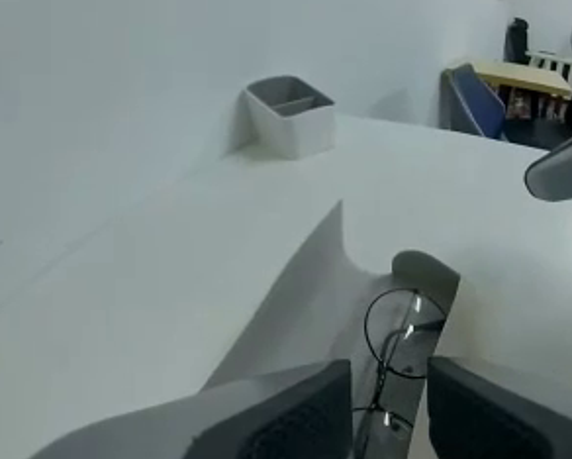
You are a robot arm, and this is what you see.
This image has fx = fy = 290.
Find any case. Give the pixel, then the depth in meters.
(294,303), 0.16 meters
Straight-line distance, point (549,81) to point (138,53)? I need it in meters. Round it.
Measured in 3D, the distance from point (549,81) to point (138,53) is 1.38 meters.
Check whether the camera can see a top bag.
Nope.
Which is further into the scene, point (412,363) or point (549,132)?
Checking point (412,363) against point (549,132), the farther from the camera turns out to be point (549,132).
